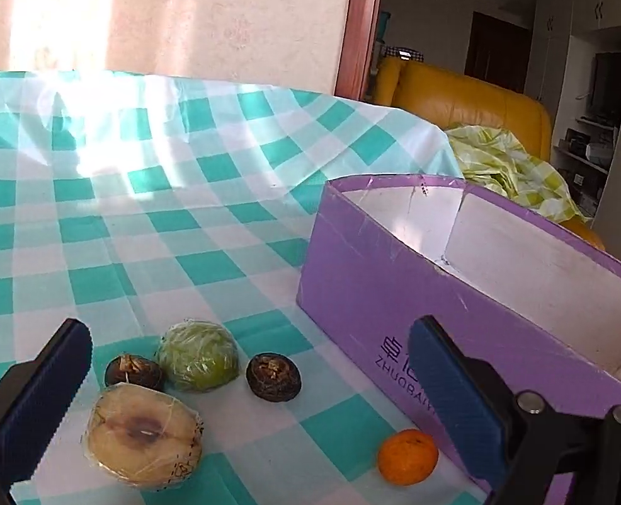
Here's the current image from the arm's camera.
the point at <256, 129> vs the table at <14, 203> closest:
The table at <14, 203>
pixel of the wrapped green fruit:
<198, 355>
camera-to-point at <91, 212> distance:
42.5 centimetres
purple box position in the image:
<385, 297>
the wrapped half fruit depth from viewpoint:
17.0 centimetres
farther from lens, the point at <542, 455> or the point at <406, 41>:
The point at <406, 41>
